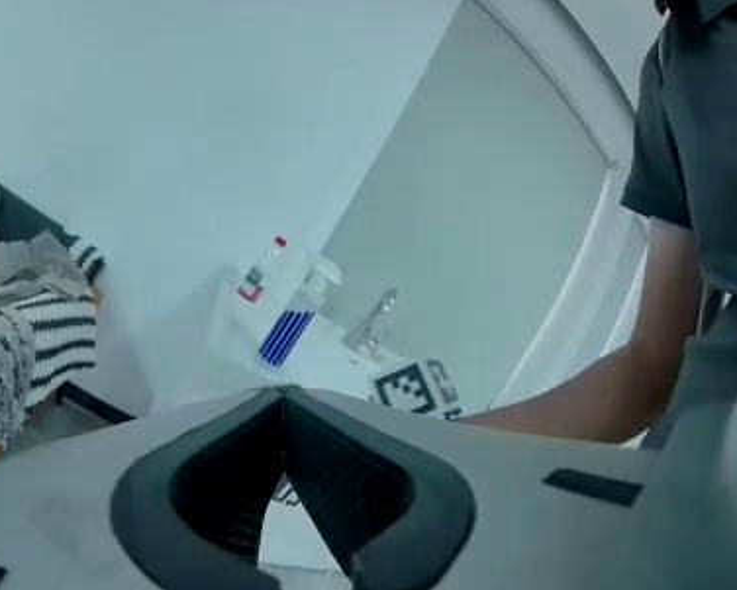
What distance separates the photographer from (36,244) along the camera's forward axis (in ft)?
1.62

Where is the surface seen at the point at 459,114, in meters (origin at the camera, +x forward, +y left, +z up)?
(1.220, -0.451, 0.781)

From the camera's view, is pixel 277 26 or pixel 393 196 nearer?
pixel 277 26

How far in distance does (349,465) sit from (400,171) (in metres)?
1.24

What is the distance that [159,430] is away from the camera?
68 millimetres

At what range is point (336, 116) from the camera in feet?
2.80

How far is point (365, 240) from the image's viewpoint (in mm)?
1210

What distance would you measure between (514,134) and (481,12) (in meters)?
0.64

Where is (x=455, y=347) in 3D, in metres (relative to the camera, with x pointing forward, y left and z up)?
(1.595, -0.451, -0.274)

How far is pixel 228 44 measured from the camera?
64.4cm

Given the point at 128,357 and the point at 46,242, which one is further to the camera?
the point at 128,357

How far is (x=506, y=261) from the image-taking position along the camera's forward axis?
156.6 cm

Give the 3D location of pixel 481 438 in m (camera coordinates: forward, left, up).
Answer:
(0.085, -0.033, -0.040)

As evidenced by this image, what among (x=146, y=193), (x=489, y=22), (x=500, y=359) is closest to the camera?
(x=146, y=193)

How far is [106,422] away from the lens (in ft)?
2.71

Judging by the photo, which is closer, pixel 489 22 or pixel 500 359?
pixel 489 22

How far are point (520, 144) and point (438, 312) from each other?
0.94 metres

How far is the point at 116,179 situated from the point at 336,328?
897 mm

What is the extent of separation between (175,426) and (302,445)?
0.04 meters

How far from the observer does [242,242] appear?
0.86 m

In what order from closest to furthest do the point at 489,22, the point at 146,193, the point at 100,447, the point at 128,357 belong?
the point at 100,447
the point at 146,193
the point at 128,357
the point at 489,22

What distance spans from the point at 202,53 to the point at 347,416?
104.9 cm

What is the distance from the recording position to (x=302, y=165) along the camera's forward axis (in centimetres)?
86.0
